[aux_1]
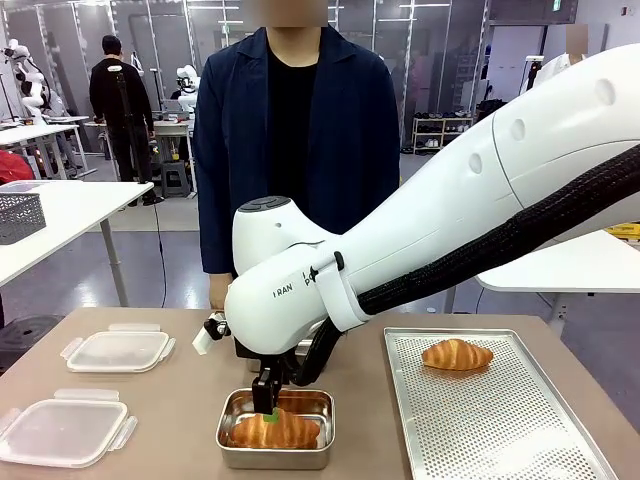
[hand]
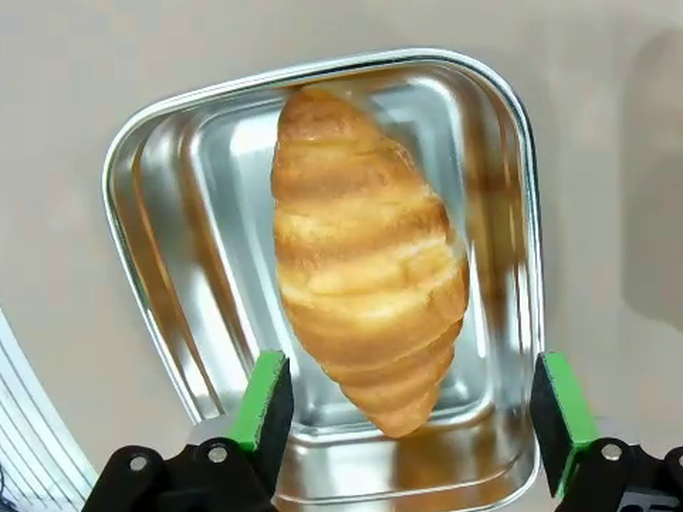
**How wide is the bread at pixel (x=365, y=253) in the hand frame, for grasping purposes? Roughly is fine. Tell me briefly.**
About 0.06 metres across.

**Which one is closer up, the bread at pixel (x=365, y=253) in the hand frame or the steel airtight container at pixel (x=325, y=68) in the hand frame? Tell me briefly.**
That's the steel airtight container.

